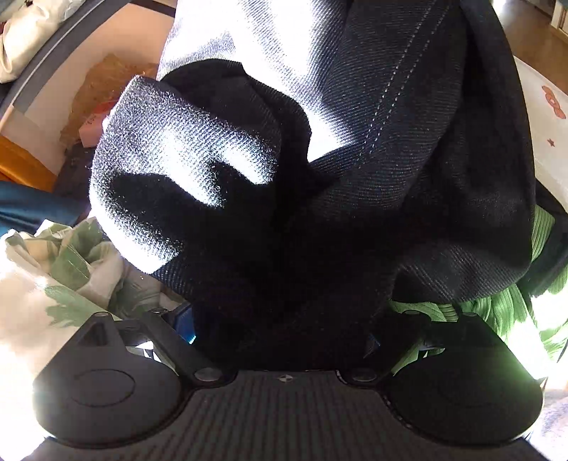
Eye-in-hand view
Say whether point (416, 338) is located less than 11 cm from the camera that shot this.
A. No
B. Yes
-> B
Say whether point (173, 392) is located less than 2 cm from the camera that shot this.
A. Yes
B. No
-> B
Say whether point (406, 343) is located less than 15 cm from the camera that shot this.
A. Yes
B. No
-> A
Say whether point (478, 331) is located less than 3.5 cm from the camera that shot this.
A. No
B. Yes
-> A
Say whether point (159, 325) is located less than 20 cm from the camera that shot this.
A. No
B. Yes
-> B
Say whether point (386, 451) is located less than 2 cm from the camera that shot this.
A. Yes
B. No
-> B
